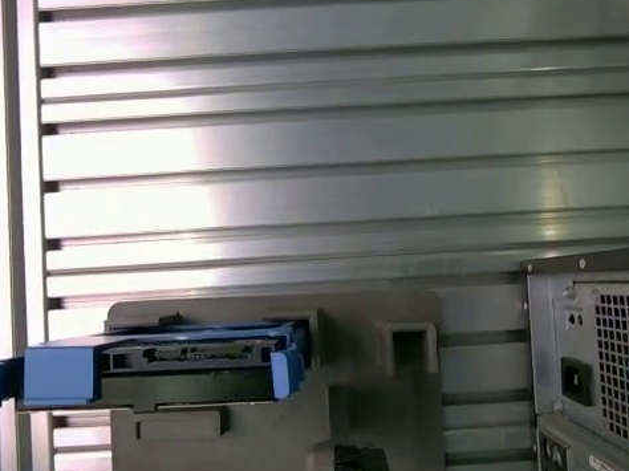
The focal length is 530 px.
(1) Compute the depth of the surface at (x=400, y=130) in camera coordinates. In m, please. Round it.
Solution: roughly 0.36 m
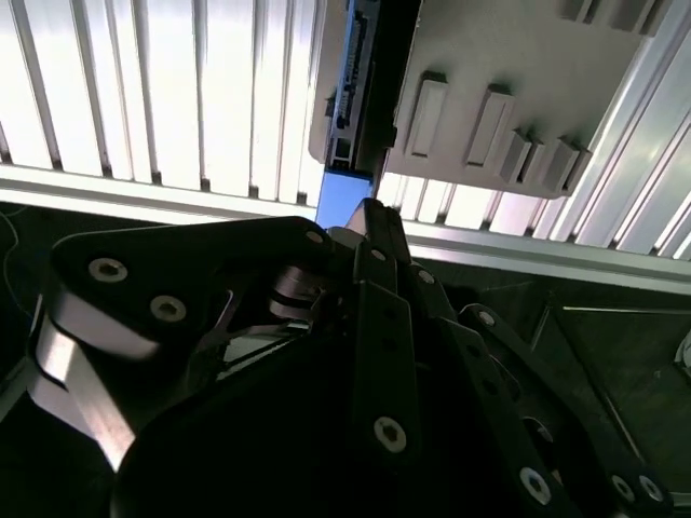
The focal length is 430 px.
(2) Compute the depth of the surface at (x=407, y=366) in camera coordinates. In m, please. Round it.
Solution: roughly 0.08 m
